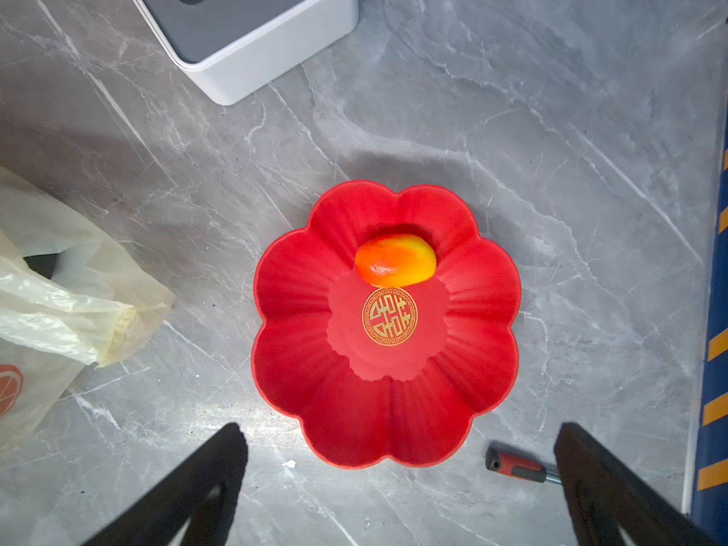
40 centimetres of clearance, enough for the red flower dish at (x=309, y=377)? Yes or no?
yes
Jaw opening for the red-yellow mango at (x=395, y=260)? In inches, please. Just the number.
1.9
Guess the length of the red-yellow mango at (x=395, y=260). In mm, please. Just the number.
78
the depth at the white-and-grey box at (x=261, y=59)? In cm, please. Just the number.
28.9
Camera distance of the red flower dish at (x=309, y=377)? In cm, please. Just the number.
30.0
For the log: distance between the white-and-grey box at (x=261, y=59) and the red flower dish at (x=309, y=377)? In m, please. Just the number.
0.287
